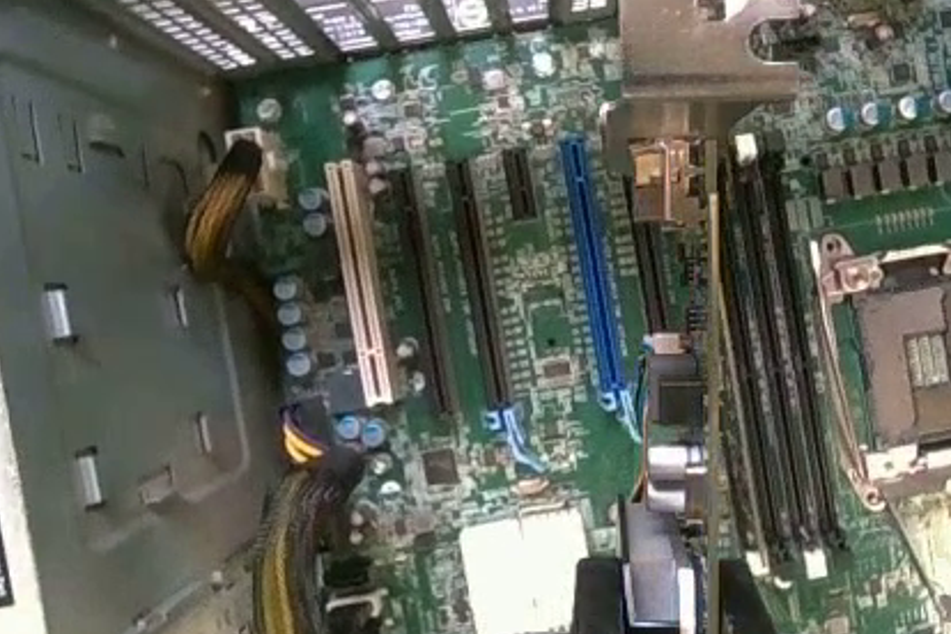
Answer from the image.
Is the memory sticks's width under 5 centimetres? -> yes
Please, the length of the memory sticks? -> around 14.1 centimetres
